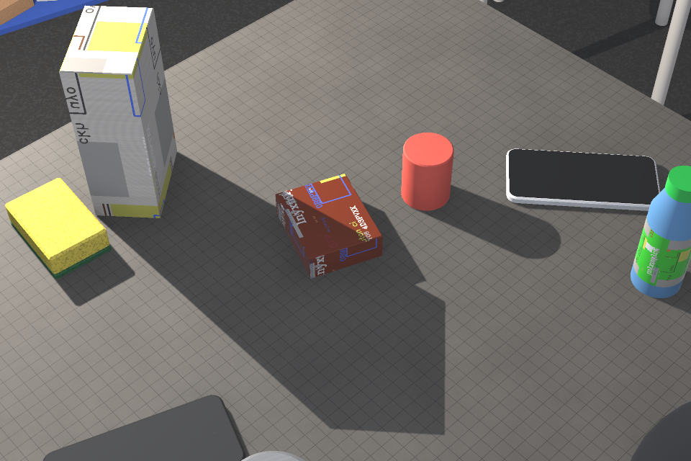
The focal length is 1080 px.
At what distance from the camera does the cylinder at [427, 171] appear? No need to be exact. Roughly 98 centimeters.
From this vantage point, how far off is the bottle at [666, 238]? No need to be exact. Roughly 90 centimeters.
Camera-to-phone at [581, 179] range? No need to be exact. Roughly 104 centimeters.
